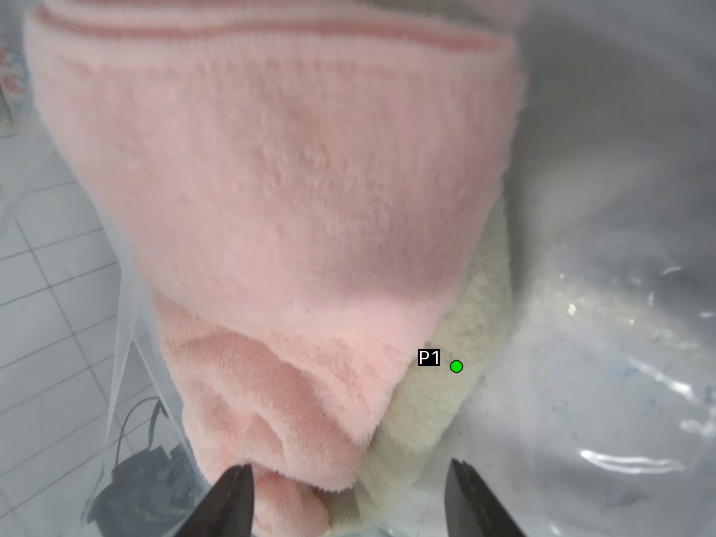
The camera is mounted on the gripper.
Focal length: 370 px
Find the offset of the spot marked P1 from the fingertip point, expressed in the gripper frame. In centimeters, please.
3.5 cm right, 0.5 cm up and 3.8 cm forward.
